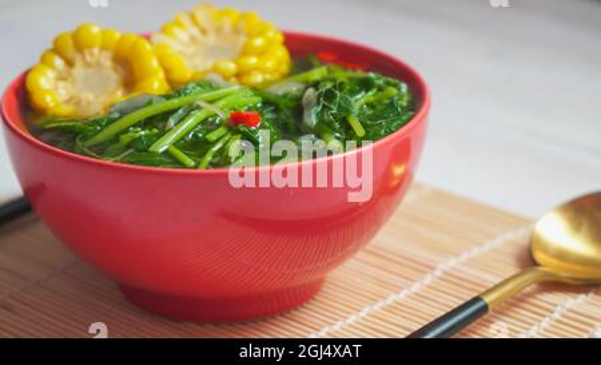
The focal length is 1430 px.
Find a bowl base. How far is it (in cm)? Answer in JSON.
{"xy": [221, 304], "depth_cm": 45.7}
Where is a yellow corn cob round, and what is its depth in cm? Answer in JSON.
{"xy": [94, 72], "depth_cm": 48.6}
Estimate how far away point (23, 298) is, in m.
0.474
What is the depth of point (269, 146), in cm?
44.2
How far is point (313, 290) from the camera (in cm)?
47.8
